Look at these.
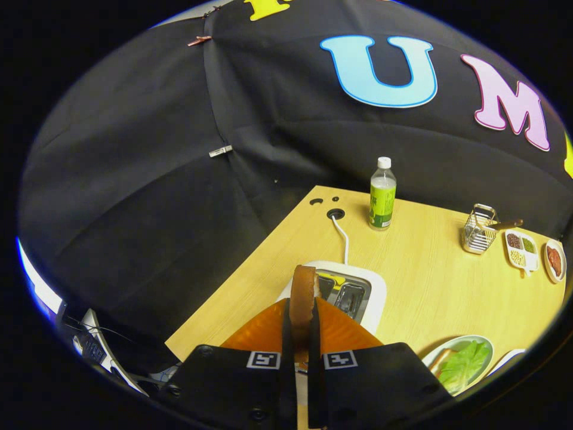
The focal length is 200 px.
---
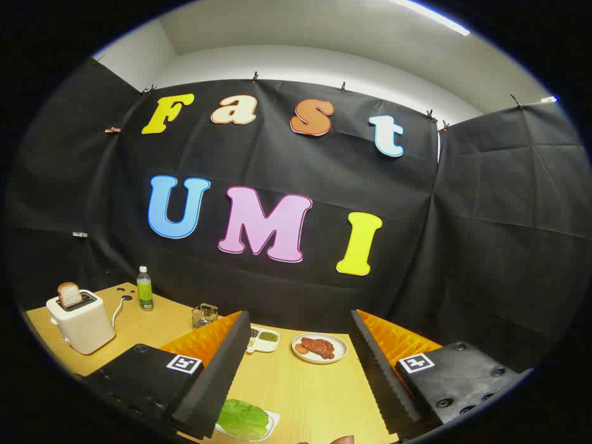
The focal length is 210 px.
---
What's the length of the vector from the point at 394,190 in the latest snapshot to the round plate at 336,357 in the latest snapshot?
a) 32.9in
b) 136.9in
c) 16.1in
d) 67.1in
a
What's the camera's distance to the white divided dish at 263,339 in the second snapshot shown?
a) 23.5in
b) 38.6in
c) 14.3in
a
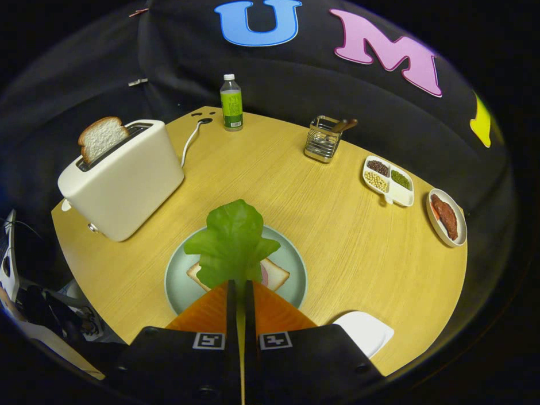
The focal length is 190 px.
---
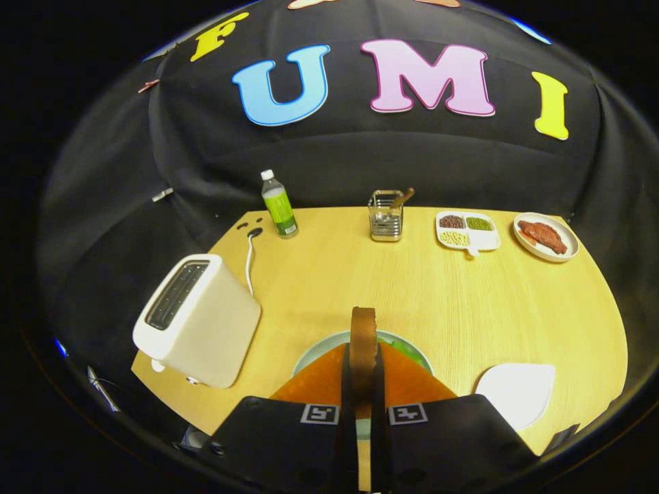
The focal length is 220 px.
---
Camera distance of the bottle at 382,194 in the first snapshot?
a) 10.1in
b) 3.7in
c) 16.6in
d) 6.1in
c
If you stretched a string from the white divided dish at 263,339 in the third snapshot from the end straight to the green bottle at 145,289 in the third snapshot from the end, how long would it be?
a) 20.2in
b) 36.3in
a
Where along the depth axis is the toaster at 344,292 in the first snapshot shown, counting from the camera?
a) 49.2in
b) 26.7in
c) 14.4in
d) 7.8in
d
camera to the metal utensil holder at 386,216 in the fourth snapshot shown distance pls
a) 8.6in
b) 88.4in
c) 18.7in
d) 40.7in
c
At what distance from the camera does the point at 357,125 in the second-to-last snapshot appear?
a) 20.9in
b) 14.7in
a
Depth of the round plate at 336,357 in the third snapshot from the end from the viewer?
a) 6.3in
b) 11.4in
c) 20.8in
c
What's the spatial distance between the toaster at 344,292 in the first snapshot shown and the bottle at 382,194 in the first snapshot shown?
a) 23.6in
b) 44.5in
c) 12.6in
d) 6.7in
c
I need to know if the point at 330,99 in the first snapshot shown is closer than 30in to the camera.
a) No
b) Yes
b
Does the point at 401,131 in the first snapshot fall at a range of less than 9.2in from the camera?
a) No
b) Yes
a
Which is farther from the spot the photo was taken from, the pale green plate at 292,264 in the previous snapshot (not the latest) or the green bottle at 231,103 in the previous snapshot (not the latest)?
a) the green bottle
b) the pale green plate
a
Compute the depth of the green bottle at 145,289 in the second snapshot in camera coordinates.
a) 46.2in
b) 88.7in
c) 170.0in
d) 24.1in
d
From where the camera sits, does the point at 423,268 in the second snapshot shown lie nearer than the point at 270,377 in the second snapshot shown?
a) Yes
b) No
b
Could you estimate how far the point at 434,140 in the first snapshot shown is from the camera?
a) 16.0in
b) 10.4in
a
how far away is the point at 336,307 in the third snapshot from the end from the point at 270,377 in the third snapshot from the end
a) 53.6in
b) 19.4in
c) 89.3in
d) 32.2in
b
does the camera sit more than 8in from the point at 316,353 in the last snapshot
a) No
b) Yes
b
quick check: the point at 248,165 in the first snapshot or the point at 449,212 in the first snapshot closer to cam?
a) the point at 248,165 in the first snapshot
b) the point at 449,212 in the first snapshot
b
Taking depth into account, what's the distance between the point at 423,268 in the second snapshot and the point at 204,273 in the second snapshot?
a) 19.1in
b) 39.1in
b
